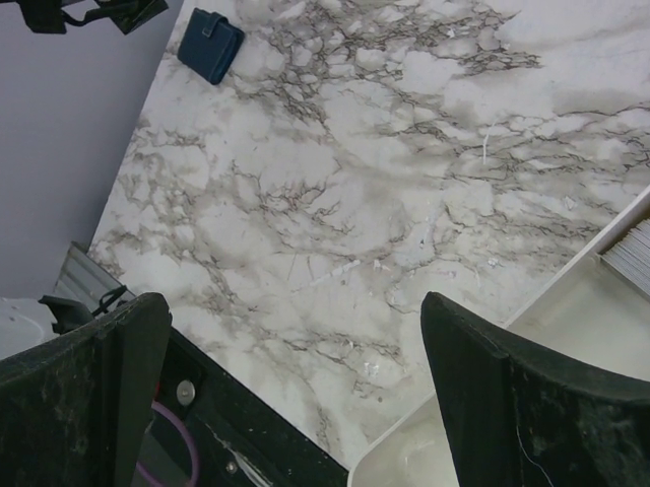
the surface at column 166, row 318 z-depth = 0.149 m.
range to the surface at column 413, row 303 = 0.380 m.
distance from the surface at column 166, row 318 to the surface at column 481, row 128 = 0.319 m.
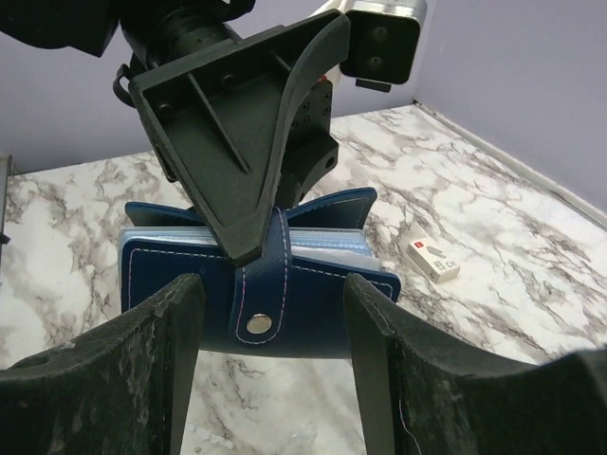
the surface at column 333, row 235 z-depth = 0.165 m.
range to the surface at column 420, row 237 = 0.513 m.
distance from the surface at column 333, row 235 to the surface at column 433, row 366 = 0.100 m.
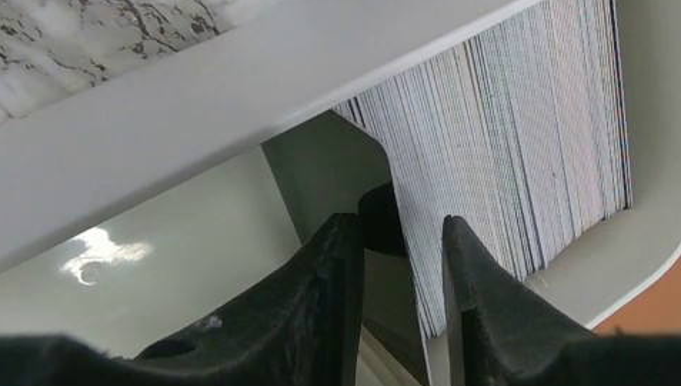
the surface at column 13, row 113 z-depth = 0.167 m.
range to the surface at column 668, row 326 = 0.233 m.
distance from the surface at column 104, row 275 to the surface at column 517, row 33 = 0.133 m.
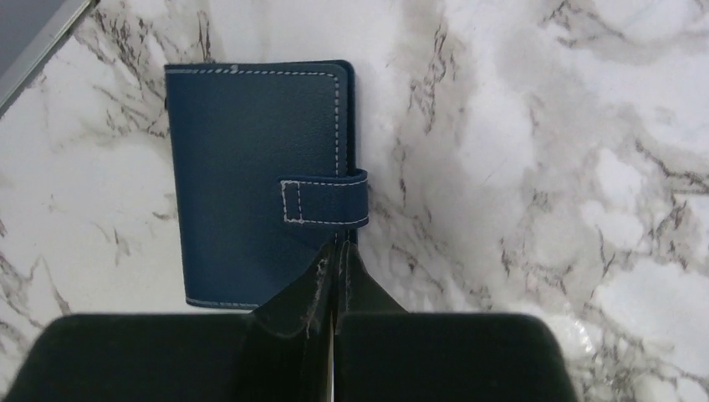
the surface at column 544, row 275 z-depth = 0.154 m.
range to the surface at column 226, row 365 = 0.031 m.
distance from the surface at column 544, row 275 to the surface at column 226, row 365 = 0.153 m.
